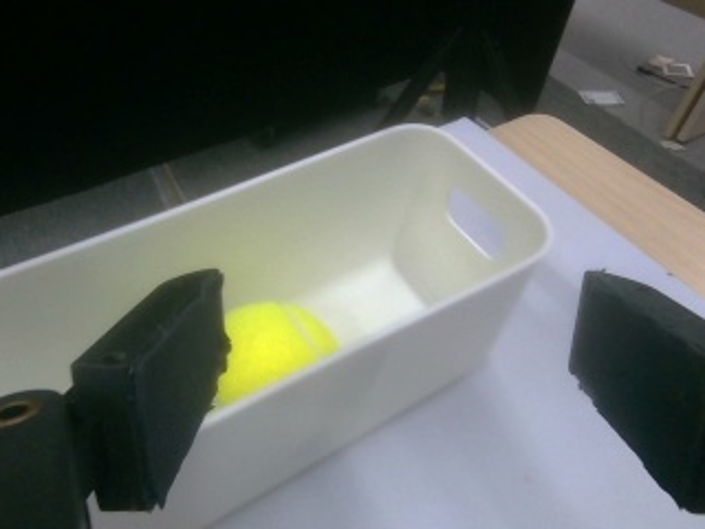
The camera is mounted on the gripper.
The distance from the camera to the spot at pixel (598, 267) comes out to 30.3 centimetres.
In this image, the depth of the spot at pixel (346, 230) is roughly 25.7 centimetres.
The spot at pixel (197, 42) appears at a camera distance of 103.9 centimetres.
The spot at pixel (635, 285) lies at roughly 8.8 centimetres from the camera.
